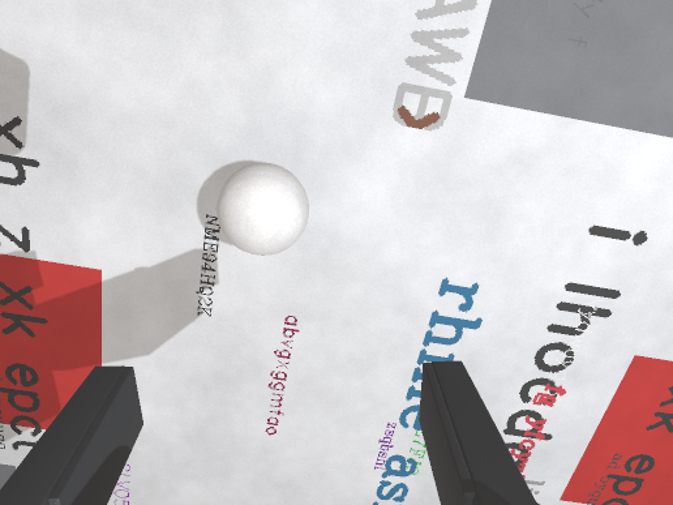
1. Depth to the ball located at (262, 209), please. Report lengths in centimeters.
The camera is 22.9 cm from the ball located at (262, 209).
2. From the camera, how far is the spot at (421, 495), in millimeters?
I'd say 356 mm.
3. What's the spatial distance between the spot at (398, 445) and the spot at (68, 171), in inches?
roughly 9.7 in
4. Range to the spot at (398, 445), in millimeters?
It's about 338 mm away.
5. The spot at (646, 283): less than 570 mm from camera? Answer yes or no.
Yes.
